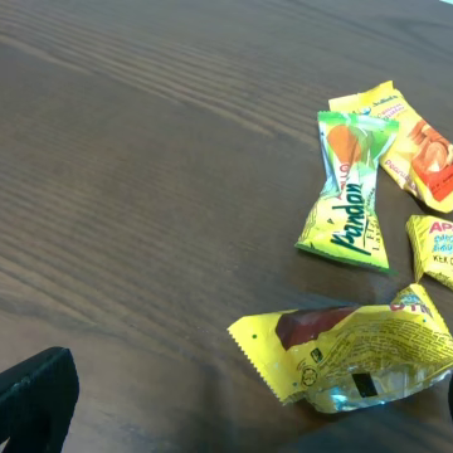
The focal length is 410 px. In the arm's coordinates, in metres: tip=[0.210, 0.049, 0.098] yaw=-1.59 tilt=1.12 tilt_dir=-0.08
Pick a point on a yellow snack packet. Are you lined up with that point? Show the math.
Yellow snack packet: pixel (349, 357)
Where the gripper would land if lowered straight down: (224, 452)
Gap right in the image ≈ 0.051 m
Gap up in the image ≈ 0.034 m
Image right, in the arm's axes = (cos(yaw), sin(yaw)) = (cos(-1.59), sin(-1.59)) = (-0.019, -1.000)
Image up, in the arm's axes = (-sin(yaw), cos(yaw)) = (1.000, -0.019)
Move = gap right × image right + gap up × image up = 0.051 × (-0.019, -1.000) + 0.034 × (1.000, -0.019) = (0.033, -0.052) m
Target = tip + move = (0.210, 0.049) + (0.033, -0.052) = (0.243, -0.003) m
Distance to move = √(0.033² + (-0.052)²) = 0.062 m
Lined up (within 0.02 m)? 0.062 ≥ 0.02, so no
